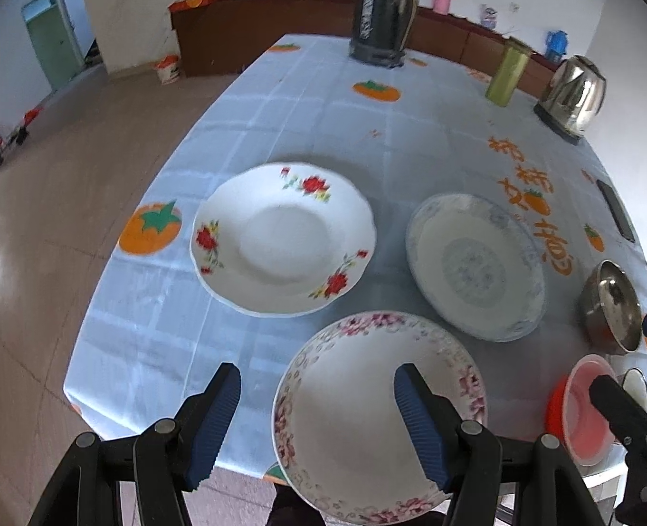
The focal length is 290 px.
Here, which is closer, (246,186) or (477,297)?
(477,297)

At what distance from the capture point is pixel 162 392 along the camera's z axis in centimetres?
21.5

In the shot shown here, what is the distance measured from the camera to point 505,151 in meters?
0.421

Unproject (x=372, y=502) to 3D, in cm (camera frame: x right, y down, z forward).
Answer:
(4.0, 18.5, 16.9)

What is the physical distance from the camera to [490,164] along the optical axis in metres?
0.393

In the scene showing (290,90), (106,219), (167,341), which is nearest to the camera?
(167,341)

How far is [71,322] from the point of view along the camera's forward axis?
1035 mm

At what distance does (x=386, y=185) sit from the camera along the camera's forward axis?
0.346m

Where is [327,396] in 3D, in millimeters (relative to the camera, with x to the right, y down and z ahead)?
(3, 107, 219)

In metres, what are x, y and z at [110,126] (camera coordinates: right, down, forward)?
(-1.835, -1.263, 1.857)

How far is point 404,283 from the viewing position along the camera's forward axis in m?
0.279

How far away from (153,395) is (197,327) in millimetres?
78

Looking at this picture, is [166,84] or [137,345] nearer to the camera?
[137,345]

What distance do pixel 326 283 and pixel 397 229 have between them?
0.112 meters

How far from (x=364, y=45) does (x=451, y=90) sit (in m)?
0.216

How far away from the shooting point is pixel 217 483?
776mm

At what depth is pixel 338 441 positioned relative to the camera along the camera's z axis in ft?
0.665

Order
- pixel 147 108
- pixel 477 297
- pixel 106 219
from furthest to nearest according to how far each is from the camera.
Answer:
pixel 147 108
pixel 106 219
pixel 477 297

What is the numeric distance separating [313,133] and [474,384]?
1.213 feet

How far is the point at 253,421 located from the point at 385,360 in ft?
0.406

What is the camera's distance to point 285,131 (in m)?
0.394

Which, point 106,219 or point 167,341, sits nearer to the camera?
point 167,341

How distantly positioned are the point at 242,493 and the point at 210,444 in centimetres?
104.9
